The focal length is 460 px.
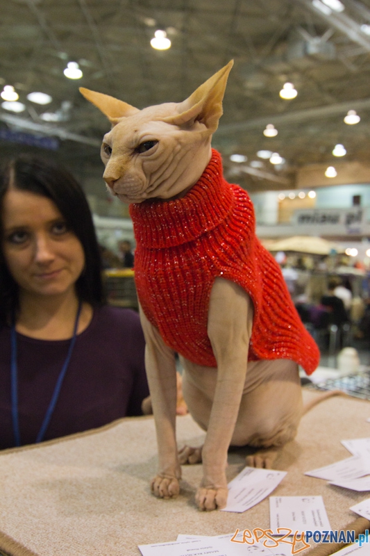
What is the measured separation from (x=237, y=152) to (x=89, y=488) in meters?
4.66

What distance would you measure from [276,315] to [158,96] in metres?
4.60

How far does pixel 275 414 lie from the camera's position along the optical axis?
96 centimetres

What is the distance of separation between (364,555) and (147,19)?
440 centimetres

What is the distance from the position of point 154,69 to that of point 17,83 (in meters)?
1.56

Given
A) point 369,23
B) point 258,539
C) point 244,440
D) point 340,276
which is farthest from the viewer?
point 340,276

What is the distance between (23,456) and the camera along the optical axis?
1.01 metres

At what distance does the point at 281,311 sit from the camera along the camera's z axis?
928 millimetres

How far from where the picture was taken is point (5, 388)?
1.13m

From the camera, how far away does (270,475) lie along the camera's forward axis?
3.01 feet

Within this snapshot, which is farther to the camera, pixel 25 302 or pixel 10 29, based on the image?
pixel 10 29

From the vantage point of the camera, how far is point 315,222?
20.4ft

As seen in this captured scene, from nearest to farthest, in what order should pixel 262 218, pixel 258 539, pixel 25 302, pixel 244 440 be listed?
pixel 258 539
pixel 244 440
pixel 25 302
pixel 262 218

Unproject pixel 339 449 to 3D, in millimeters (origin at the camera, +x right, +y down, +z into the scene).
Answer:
(361, 400, 1066)

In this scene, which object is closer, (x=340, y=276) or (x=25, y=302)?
(x=25, y=302)

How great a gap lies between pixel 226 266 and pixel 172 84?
467cm

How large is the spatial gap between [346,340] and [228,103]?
2801 millimetres

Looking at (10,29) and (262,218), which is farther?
(10,29)

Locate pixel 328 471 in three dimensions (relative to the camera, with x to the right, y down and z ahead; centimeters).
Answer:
(29, 40, 93)

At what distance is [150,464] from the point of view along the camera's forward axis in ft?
3.30

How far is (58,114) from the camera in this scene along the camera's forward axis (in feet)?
19.5

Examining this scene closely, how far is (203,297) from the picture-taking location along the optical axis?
0.78 meters

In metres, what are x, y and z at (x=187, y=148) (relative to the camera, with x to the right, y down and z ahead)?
(0.00, -0.21, 0.73)
